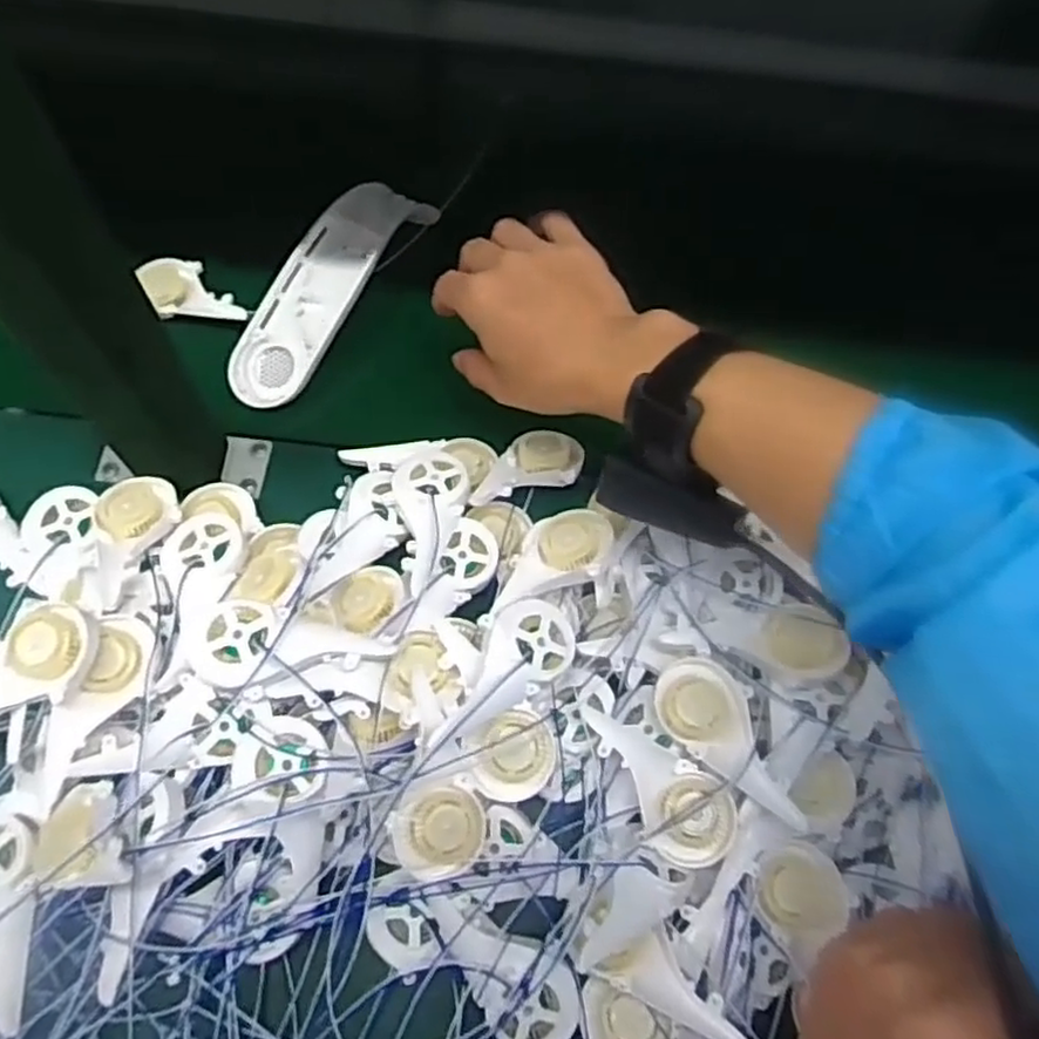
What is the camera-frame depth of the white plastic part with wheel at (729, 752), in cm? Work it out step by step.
Edges: (656, 683), (806, 822)
Physical size across the line of sight ≈ 10.2 cm
Apparent size = √((806 - 656)² + (822 - 683)²) = 205 px
Focal length ≈ 790 px
Depth = focal length × physical size / apparent size = 790 × 10.2 / 205 = 39.3 cm
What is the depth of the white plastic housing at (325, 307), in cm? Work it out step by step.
Edges: (397, 193), (236, 398)
Physical size across the line of sight ≈ 17.5 cm
Apparent size = √((397 - 236)² + (398 - 193)²) = 261 px
Depth = focal length × physical size / apparent size = 790 × 17.5 / 261 = 53.0 cm
